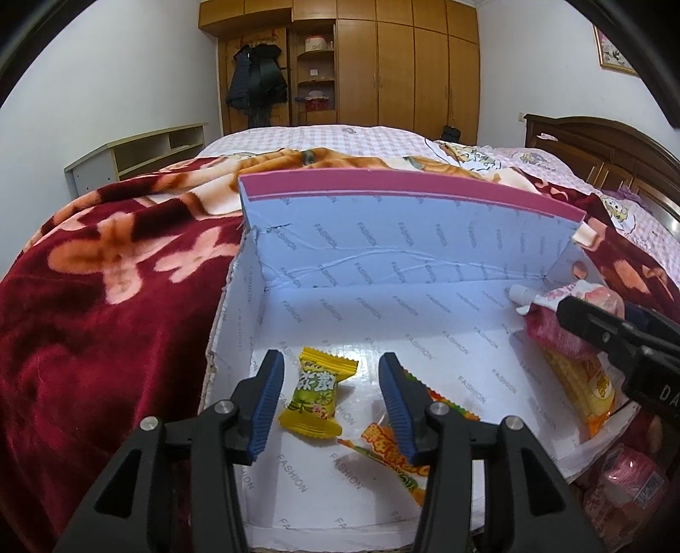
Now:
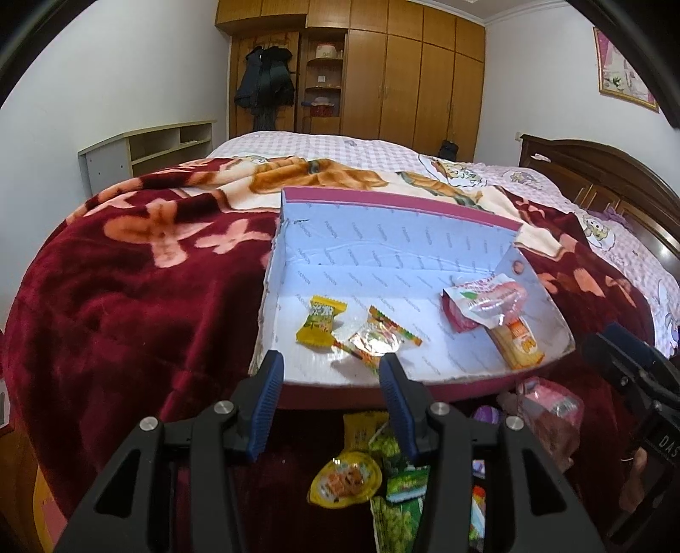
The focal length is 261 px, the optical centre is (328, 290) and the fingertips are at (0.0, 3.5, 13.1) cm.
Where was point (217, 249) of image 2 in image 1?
[176, 275]
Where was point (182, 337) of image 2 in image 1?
[120, 419]
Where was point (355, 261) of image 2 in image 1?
[367, 279]
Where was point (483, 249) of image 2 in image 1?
[539, 248]
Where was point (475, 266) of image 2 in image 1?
[526, 270]
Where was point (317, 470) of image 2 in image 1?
out of view
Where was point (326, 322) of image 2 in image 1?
[324, 403]
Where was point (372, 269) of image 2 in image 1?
[394, 289]
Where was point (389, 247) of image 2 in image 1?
[416, 255]
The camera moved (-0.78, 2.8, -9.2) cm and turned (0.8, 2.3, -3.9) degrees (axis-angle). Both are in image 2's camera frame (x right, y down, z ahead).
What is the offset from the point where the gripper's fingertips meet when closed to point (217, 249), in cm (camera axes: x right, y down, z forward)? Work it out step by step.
Match in image 1: (176, 275)
Lens distortion: too large to triangulate
Estimated depth ≈ 28.1 cm
Right of the camera ≈ -12.8 cm
Down from the camera ≈ -4.7 cm
From the fingertips = (right, down, depth) - fingertips = (-12.8, -4.7, 28.1) - (0.0, 3.5, 13.1) = (-12.8, -8.2, 15.0) cm
Between the fingers? no
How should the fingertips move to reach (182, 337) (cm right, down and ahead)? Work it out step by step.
Match in image 1: (120, 419)
Lens distortion: too large to triangulate
Estimated depth ≈ 18.4 cm
Right of the camera ≈ -11.8 cm
Down from the camera ≈ 3.7 cm
From the fingertips = (right, down, depth) - fingertips = (-11.8, 3.7, 18.4) - (0.0, 3.5, 13.1) = (-11.8, 0.2, 5.3) cm
Between the fingers? no
